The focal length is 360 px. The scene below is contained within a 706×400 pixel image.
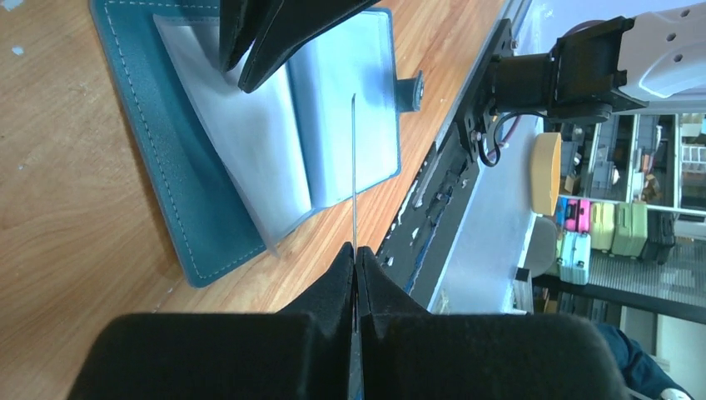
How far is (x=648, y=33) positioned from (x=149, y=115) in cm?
37.7

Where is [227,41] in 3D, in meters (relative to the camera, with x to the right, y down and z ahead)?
(-0.044, -0.054, 0.119)

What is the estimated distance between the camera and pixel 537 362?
0.102 ft

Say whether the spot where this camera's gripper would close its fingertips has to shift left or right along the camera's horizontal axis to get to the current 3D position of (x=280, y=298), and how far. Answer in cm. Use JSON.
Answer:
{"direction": "left", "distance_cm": 4.1}

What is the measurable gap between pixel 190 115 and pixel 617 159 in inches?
189.19

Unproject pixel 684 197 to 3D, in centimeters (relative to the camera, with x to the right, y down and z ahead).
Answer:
(323.4, -5.9, 353.0)

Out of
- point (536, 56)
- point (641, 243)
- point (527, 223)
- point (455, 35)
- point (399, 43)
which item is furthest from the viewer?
point (641, 243)

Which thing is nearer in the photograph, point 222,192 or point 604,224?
point 222,192

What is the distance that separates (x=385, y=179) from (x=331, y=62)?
0.09 meters

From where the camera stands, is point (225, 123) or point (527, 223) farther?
point (527, 223)

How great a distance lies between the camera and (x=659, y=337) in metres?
3.43

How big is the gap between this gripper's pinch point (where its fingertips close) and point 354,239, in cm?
7.5

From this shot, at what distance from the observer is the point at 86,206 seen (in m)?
0.11

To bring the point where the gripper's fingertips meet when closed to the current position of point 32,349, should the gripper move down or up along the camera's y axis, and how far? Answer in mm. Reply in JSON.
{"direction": "down", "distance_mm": 25}

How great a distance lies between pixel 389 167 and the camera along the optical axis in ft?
0.78

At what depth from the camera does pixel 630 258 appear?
3.48m

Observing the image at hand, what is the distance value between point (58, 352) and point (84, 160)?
0.06m

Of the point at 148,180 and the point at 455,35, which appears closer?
the point at 148,180

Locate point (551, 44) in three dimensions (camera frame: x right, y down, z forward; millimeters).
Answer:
(357, -296, 661)

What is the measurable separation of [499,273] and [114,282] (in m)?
0.60

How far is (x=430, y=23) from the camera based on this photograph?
290 millimetres

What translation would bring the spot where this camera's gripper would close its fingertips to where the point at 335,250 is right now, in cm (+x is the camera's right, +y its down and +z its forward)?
(-1.4, 1.0, 7.5)

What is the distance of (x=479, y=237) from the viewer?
1.578 ft

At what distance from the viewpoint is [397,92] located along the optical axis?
8.84 inches

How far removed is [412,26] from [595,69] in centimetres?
19.0

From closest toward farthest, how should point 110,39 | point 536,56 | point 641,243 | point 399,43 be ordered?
point 110,39 → point 399,43 → point 536,56 → point 641,243

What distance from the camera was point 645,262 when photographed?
3423 millimetres
